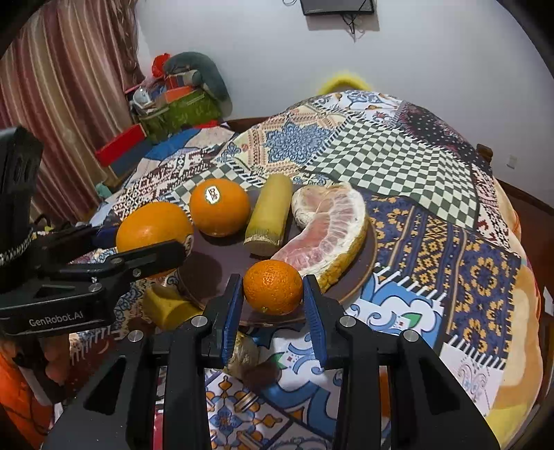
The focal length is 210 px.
How far does the point at (x=190, y=109) lie from the point of view of this shot? Tell me briefly.
Roughly 127.4 cm.
How far does the point at (x=426, y=221) lie from the point of view of this shot? Tell me briefly.
Roughly 19.3 cm.
How far does the point at (x=150, y=225) lie from the point of view of this shot? Tell me briefly.
Roughly 12.5 cm.
How far does the point at (x=423, y=292) lie from the point of view of this shot? Tell me briefly.
Roughly 14.0 cm.
